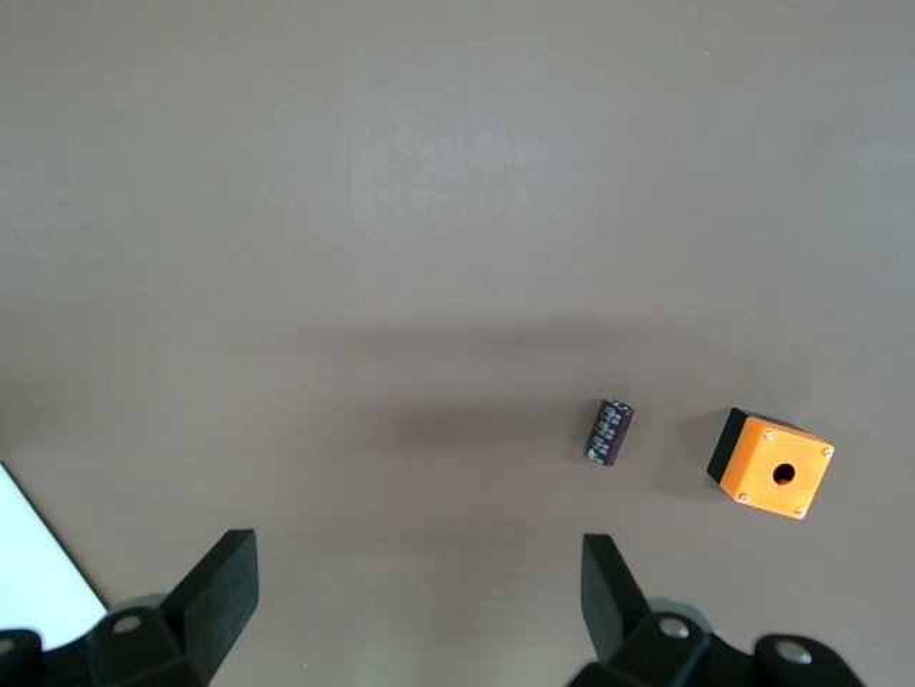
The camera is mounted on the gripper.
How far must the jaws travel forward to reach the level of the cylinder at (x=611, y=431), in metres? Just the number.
0.373
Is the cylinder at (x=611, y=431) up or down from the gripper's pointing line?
down
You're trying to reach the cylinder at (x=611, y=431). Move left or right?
right
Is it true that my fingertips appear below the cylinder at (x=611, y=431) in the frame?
yes
